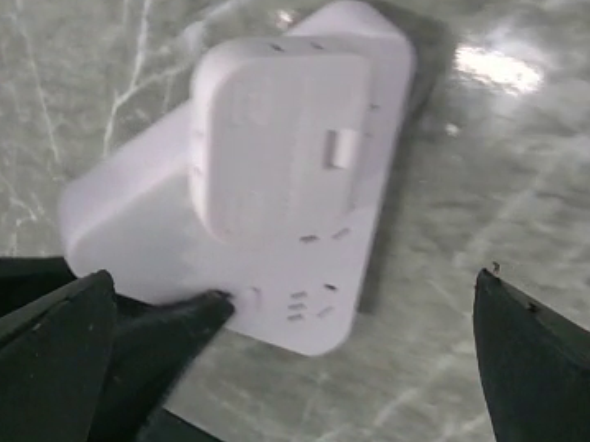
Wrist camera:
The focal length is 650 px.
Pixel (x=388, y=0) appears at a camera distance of 23 centimetres.
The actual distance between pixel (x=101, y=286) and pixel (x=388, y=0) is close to 15 centimetres.
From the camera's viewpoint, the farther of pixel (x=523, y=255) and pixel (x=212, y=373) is pixel (x=212, y=373).
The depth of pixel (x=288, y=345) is 28 centimetres.
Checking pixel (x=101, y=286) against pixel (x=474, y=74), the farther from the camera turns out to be pixel (x=474, y=74).
